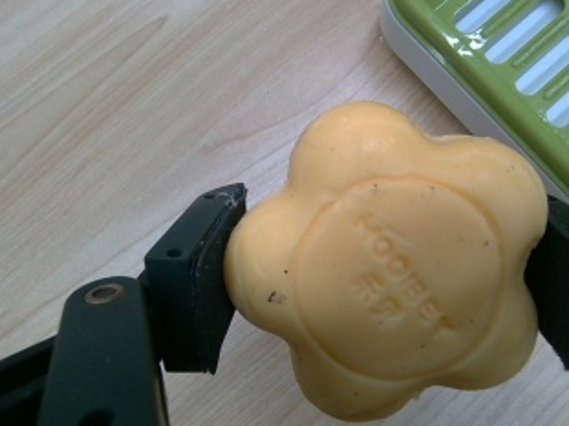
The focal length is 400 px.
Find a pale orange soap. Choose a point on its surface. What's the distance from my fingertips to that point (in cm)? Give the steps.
Where the fingertips would meet: at (368, 213), depth ≈ 11.2 cm
Pale orange soap: at (377, 256), depth ≈ 6.5 cm
Ahead = object depth - fingertip depth = 6.5 - 11.2 = -4.7 cm
Right of the fingertips ≈ -0.3 cm
Down from the fingertips ≈ 0.6 cm
Straight-line distance = sqrt(ahead^2 + right^2 + down^2) = sqrt((-4.7)^2 + (-0.3)^2 + 0.6^2) = 4.7 cm
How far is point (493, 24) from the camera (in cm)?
15.2
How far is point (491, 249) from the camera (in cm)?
6.6
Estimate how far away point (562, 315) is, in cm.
7.4
